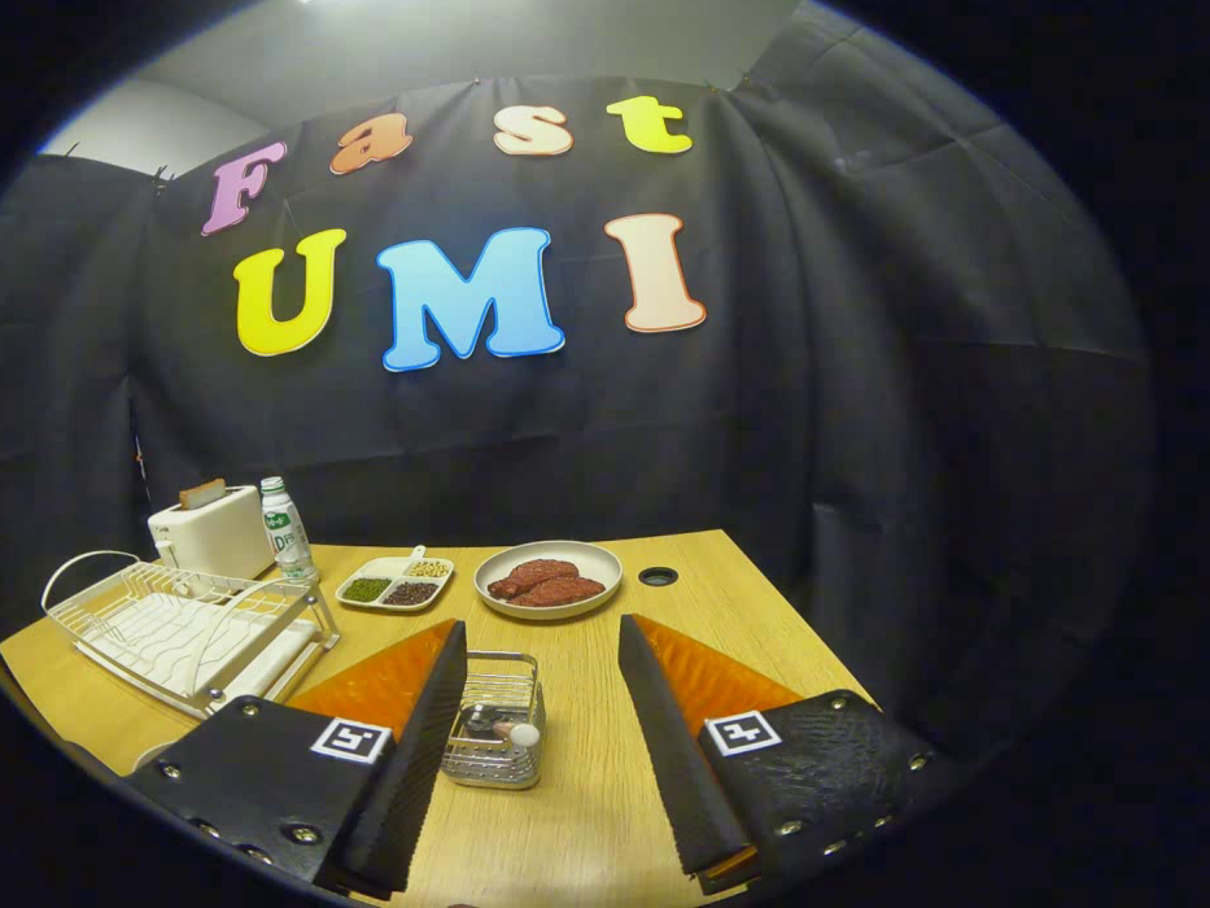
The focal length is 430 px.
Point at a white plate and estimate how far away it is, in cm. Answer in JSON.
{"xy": [593, 559], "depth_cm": 59.5}
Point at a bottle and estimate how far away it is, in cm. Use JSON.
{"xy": [288, 540], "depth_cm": 54.1}
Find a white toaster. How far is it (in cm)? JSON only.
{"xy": [213, 536], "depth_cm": 48.8}
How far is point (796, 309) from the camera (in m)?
0.685
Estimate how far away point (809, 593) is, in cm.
70.3
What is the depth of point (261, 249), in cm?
70.7
